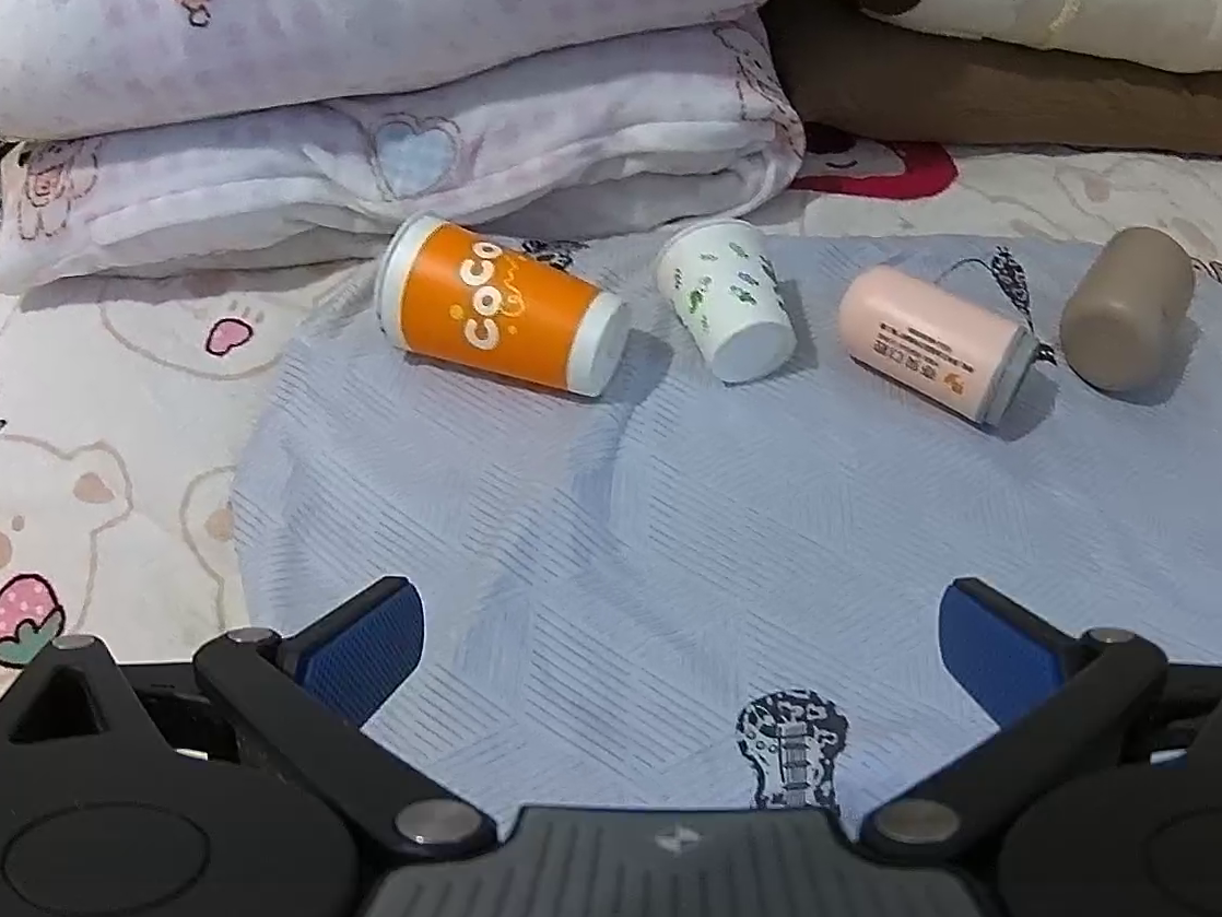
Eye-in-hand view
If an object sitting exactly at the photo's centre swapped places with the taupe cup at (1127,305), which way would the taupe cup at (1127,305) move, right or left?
left
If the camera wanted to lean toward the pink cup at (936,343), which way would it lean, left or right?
right
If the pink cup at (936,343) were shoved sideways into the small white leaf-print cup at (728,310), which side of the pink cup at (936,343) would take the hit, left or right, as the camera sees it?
left
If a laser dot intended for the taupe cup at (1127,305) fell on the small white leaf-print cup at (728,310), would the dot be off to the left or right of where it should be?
left
